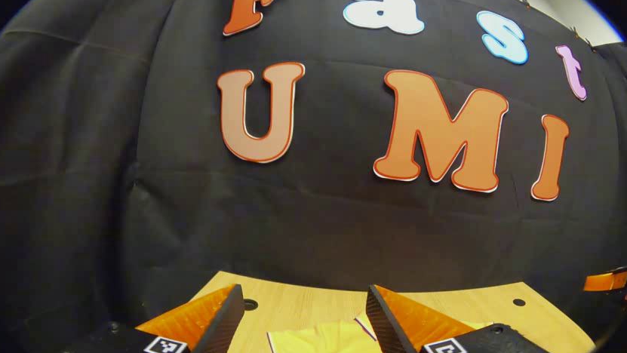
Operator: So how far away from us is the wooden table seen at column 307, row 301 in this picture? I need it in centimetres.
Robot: Its depth is about 55.4cm.
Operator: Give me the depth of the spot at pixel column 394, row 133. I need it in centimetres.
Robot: It's 55.5cm away.
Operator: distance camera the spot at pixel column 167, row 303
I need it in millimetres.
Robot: The depth is 595mm.
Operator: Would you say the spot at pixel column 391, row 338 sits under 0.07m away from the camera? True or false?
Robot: False.
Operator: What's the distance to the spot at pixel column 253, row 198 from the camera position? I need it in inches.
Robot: About 26.1in.
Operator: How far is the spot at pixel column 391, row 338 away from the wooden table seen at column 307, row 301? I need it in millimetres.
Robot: Straight line: 546mm.
